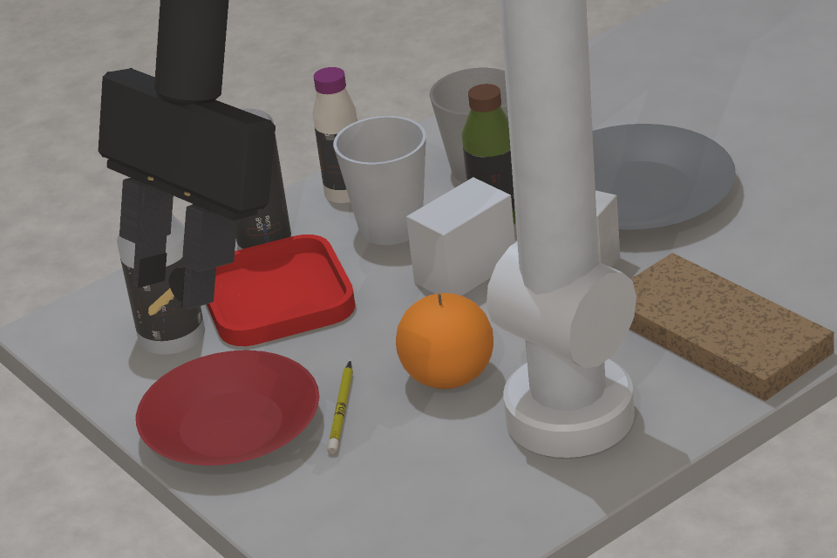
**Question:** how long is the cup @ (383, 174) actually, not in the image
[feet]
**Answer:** The estimated length of the cup @ (383, 174) is 0.4 feet.

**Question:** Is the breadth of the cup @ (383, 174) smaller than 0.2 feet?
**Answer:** No.

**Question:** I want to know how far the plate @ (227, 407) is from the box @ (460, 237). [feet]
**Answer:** The plate @ (227, 407) and the box @ (460, 237) sit about 0.9 feet from each other.

